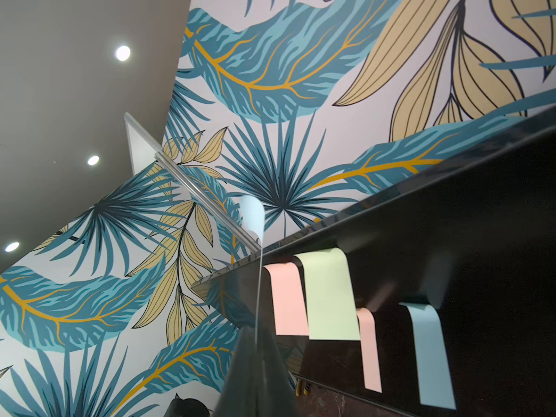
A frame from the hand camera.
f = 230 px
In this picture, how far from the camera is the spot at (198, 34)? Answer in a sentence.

The spot at (198, 34) sits about 52.5 centimetres away.

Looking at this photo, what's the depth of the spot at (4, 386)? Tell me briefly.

Around 52.7 centimetres.

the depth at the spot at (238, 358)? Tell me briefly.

Estimated at 7.5 centimetres.

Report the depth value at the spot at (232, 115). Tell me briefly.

63.0 centimetres, roughly.

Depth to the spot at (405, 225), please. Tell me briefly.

Estimated at 15.5 centimetres.

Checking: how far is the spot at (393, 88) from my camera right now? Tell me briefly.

Close to 41.8 centimetres.

